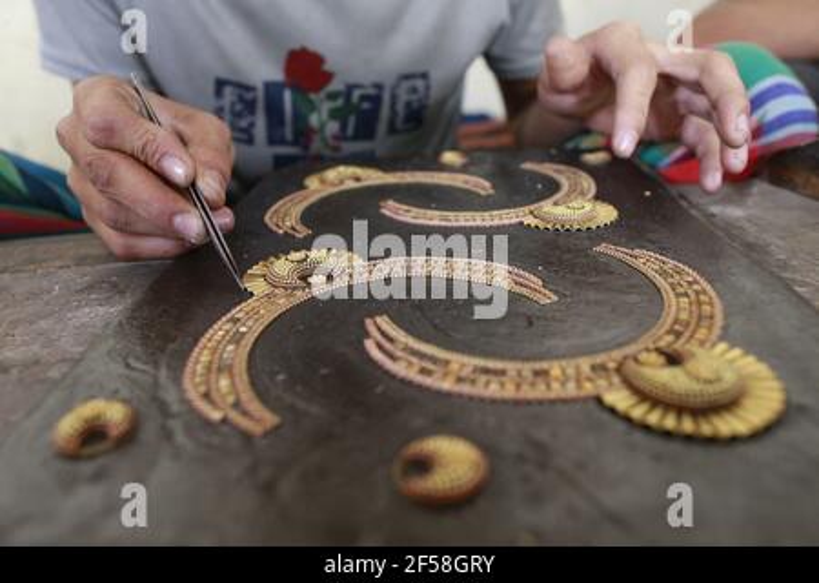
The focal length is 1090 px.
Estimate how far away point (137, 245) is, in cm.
42.9
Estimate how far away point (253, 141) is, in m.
0.57
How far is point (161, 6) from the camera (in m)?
0.54
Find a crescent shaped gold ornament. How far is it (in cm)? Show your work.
Pixel: (284, 294)
Endpoints: (182, 378), (525, 272)
Apparent size = √((525 − 182)² + (378 − 272)²) = 359 px
Actual size ≈ 11.8 cm
Depth = focal length × actual size ÷ apparent size = 1090 × 11.8 ÷ 359 = 35.8 cm
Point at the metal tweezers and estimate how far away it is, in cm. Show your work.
Pixel: (195, 195)
Endpoints: (131, 73), (244, 288)
Apparent size = √((244 − 131)² + (288 − 73)²) = 243 px
Actual size ≈ 9.0 cm
Depth = focal length × actual size ÷ apparent size = 1090 × 9.0 ÷ 243 = 40.4 cm
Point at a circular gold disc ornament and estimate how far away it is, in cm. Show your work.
Pixel: (699, 392)
Endpoints: (603, 394), (785, 398)
Apparent size = √((785 − 603)² + (398 − 394)²) = 182 px
Actual size ≈ 5.3 cm
Depth = focal length × actual size ÷ apparent size = 1090 × 5.3 ÷ 182 = 31.7 cm
